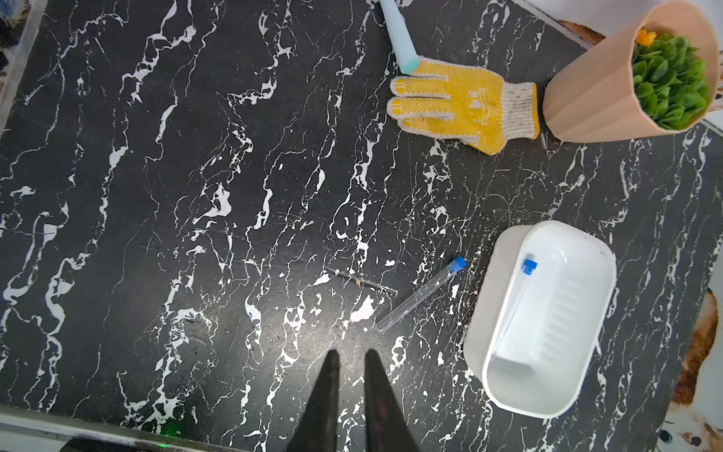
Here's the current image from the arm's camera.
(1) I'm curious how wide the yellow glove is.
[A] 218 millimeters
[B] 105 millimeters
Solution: B
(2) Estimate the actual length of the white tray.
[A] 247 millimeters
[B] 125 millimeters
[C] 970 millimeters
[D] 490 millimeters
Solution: A
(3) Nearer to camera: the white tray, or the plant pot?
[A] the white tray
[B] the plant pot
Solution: B
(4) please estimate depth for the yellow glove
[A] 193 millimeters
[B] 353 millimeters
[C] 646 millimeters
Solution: B
